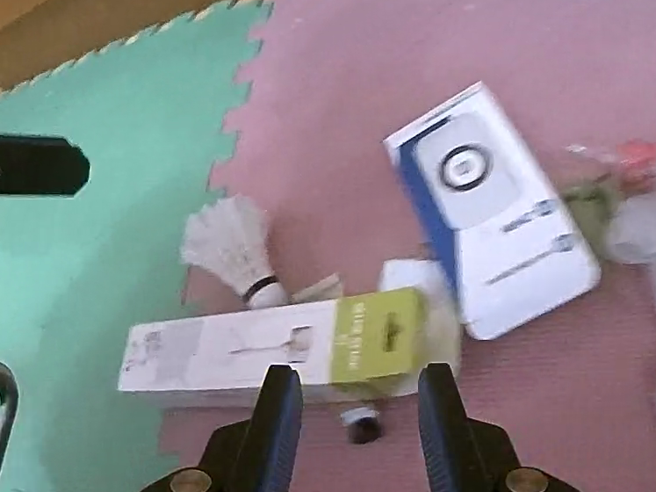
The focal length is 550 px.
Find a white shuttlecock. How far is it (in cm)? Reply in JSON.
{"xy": [227, 235], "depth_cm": 33.8}
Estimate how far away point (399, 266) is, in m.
0.323
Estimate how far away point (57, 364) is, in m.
0.398
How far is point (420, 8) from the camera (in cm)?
43.3
